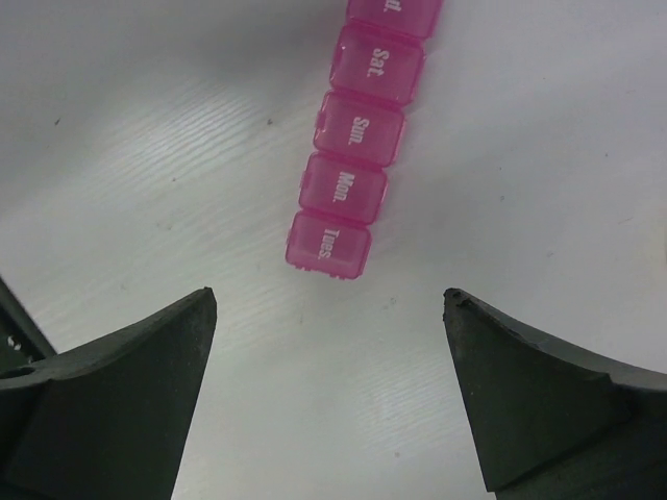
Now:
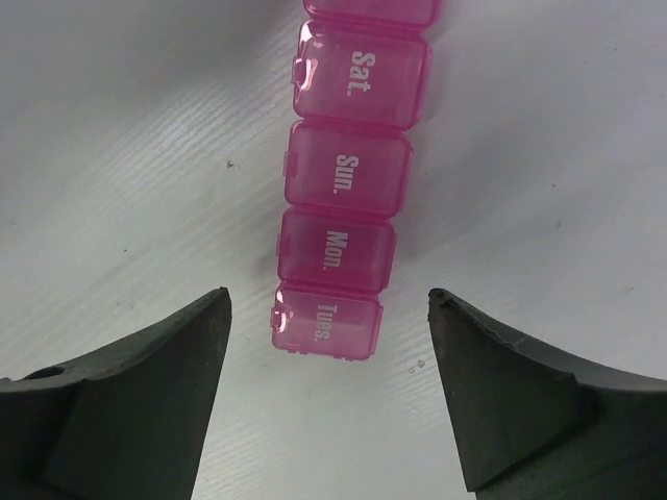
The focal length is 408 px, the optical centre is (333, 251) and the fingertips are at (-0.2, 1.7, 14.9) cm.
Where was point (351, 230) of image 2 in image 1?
[357, 173]
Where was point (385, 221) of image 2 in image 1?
[381, 169]
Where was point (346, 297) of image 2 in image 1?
[347, 226]
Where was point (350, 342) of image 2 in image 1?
[345, 263]
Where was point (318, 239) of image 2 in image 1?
[332, 177]
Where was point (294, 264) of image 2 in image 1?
[311, 195]
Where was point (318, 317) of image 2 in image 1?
[323, 239]
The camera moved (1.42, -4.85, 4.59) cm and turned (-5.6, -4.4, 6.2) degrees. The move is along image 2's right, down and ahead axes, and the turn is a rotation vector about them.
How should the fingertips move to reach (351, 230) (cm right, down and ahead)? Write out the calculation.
In image 1: (357, 173)
Lens distortion: small
With the camera's turn undone = (357, 173) rotated by (5.6, 4.4, -6.2) degrees = (379, 126)
Disparity in y = 126 − 230 = -104 px
Pixels from centre = 126 − 251 = -125 px
Depth = (focal length × move down − pixels from centre × move ahead) ÷ disparity = (408 × (-4.85) − (-125) × 4.59) ÷ (-104) = (-1978.8 − (-573.75)) ÷ (-104) = -1405.05 ÷ (-104) = 13.5 cm
Right of the camera = (x − centre x) × depth ÷ focal length = (351 − 333) × 13.5 ÷ 408 = 0.6 cm
Down from the camera = (y − centre y) × depth ÷ focal length = (230 − 251) × 13.5 ÷ 408 = -0.7 cm
From the fingertips = (right, down, depth) − fingertips = (0.6, -0.7, 13.5) − (-0.2, 1.7, 14.9) = (0.8, -2.4, -1.4) cm
Between the fingers? no
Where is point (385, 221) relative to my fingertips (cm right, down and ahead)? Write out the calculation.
In image 1: (381, 169)
Lens distortion: small
With the camera's turn undone = (381, 169) rotated by (5.6, 4.4, -6.2) degrees = (403, 119)
Disparity in y = 119 − 221 = -102 px
Pixels from centre = 119 − 251 = -132 px
Depth = (focal length × move down − pixels from centre × move ahead) ÷ disparity = (408 × (-4.85) − (-132) × 4.59) ÷ (-102) = (-1978.8 − (-605.88)) ÷ (-102) = -1372.92 ÷ (-102) = 13.5 cm
Right of the camera = (x − centre x) × depth ÷ focal length = (385 − 333) × 13.5 ÷ 408 = 1.7 cm
Down from the camera = (y − centre y) × depth ÷ focal length = (221 − 251) × 13.5 ÷ 408 = -1.0 cm
From the fingertips = (right, down, depth) − fingertips = (1.7, -1.0, 13.5) − (-0.2, 1.7, 14.9) = (1.9, -2.7, -1.4) cm
Between the fingers? no
